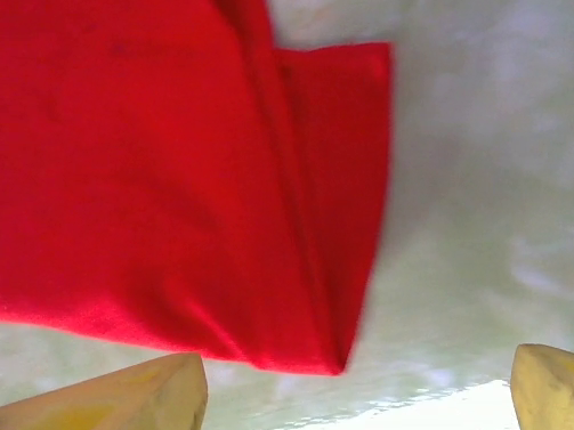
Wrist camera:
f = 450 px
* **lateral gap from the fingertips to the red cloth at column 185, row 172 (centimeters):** left 6.4
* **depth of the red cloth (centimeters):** 16.7
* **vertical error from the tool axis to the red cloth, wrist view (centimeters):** up 1.0
